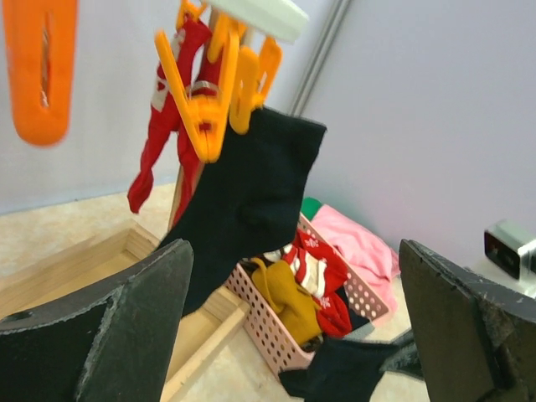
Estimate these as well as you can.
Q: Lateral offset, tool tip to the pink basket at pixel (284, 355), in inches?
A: Looks like 0.5 in to the left.
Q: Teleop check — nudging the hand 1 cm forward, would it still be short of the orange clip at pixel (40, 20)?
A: yes
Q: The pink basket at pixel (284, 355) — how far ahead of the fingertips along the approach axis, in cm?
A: The pink basket at pixel (284, 355) is 7.1 cm ahead.
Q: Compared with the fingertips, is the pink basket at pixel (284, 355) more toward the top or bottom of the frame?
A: The pink basket at pixel (284, 355) is closer to the bottom edge than the fingertips.
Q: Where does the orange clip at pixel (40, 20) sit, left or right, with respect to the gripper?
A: left
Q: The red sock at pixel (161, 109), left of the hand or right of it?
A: Left, that's it.
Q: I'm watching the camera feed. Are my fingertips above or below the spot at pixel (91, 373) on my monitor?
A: In the 2D image, the fingertips are above the spot at pixel (91, 373).
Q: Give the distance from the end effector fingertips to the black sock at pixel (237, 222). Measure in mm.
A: Something like 132 mm.
